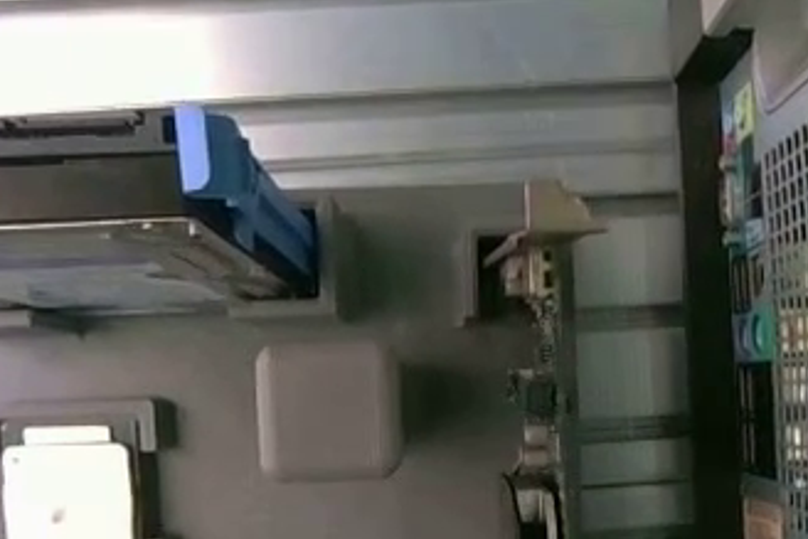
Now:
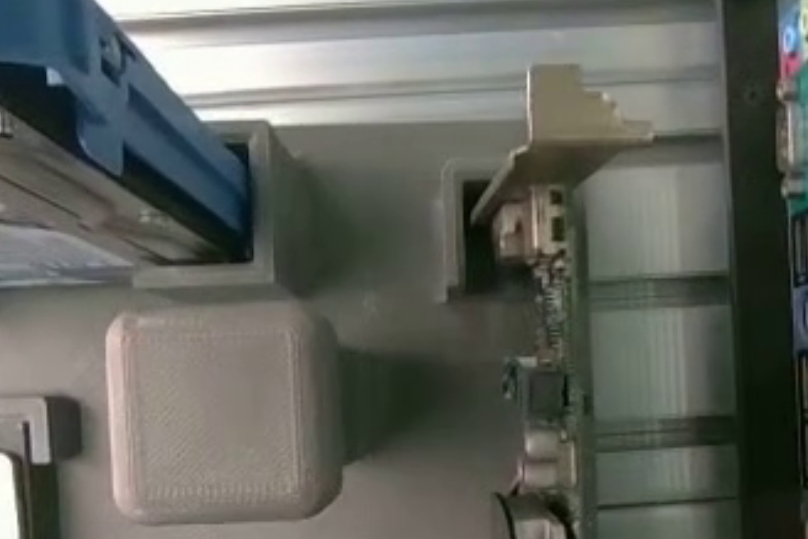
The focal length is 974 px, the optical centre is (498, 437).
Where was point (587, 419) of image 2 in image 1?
[569, 416]
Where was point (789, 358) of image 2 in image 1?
[730, 369]
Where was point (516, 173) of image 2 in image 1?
[517, 246]
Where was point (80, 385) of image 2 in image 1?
[176, 391]
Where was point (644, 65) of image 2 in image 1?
[618, 138]
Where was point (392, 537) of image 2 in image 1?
[420, 510]
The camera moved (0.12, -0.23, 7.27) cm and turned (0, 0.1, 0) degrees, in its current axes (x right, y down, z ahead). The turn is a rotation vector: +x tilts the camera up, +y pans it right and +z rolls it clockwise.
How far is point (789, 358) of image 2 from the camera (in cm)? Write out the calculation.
Same point in image 1: (730, 369)
Lens distortion: small
Corrected for the turn = (730, 369) rotated by (0, -0.1, 0) degrees = (728, 369)
Parallax in x = 728 - 789 = -61 px
Pixels from centre = 728 - 498 = 230 px
Depth = (focal length * move right - pixels from centre * move ahead) / parallax = (974 * 0.12 - 230 * 7.27) / (-61) = (116.88 - 1672.1) / (-61) = -1555.22 / (-61) = 25.5 cm
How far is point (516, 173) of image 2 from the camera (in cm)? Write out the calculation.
Same point in image 1: (517, 246)
Lens distortion: small
Corrected for the turn = (517, 246) rotated by (0, -0.1, 0) degrees = (515, 246)
Parallax in y = 246 - 173 = 73 px
Pixels from centre = 246 - 437 = -191 px
Depth = (focal length * move down - pixels from centre * move ahead) / parallax = (974 * (-0.23) - (-191) * 7.27) / 73 = (-224.02 - (-1388.57)) / 73 = 1164.55 / 73 = 16.0 cm
